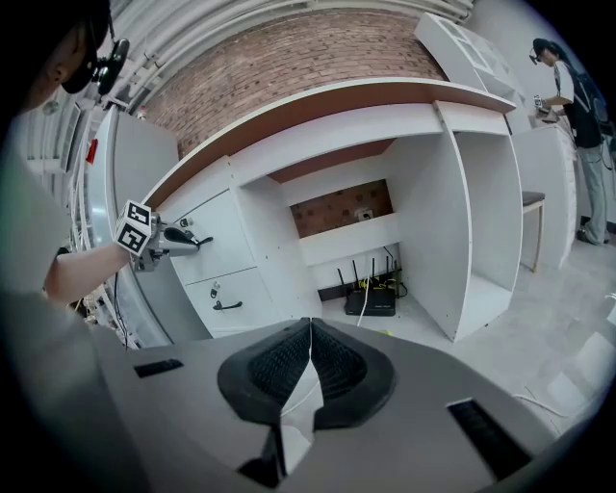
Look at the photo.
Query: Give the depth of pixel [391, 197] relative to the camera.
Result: roughly 65.2 centimetres
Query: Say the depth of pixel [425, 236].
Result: roughly 44.8 centimetres
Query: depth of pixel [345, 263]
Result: roughly 80.2 centimetres
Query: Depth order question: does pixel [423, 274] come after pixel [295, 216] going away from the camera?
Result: no
